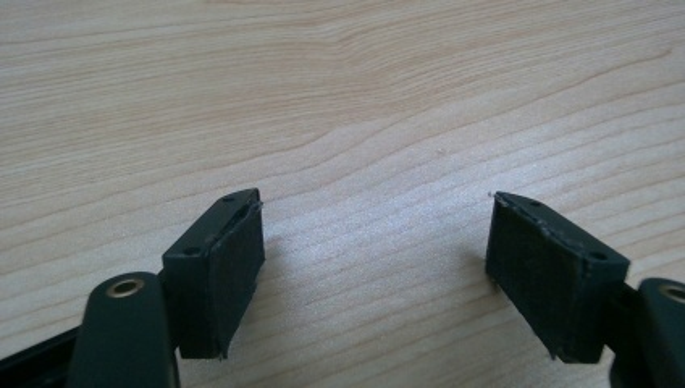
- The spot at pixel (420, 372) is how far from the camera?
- 0.091 metres
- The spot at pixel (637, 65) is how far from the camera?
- 0.149 metres
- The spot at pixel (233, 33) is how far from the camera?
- 0.157 metres
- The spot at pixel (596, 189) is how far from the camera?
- 0.118 metres
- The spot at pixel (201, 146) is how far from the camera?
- 0.126 metres
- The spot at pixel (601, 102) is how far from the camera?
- 0.138 metres
